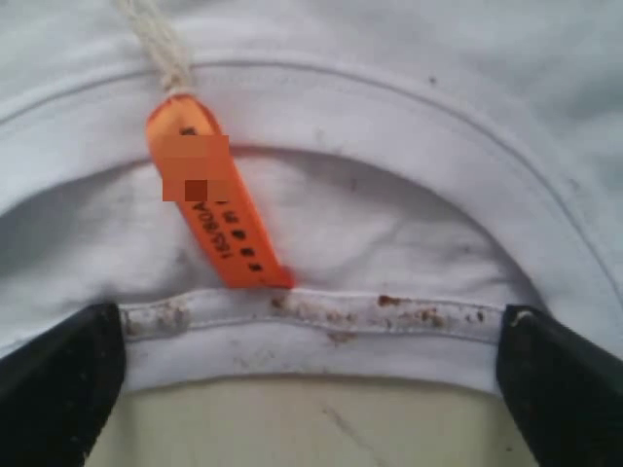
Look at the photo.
To guard the tag at pixel column 213, row 203 against a sideways collision with the collar rib at pixel column 321, row 321, on which side of the tag at pixel column 213, row 203 should a bumper go, left or right? -> right
If this picture were rotated 180 degrees, would the collar rib at pixel column 321, row 321 end up to the right or left of the tag at pixel column 213, row 203? -> left
In OpenGL-style texture coordinates with v = 0 at the bottom of the image, which has the smaller v, the tag at pixel column 213, row 203 or the collar rib at pixel column 321, row 321? -> the collar rib
